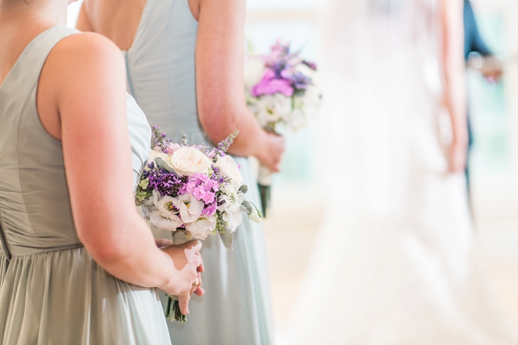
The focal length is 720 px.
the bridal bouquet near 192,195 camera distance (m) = 1.31
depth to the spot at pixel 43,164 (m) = 1.19
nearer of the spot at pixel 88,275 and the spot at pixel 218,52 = spot at pixel 88,275
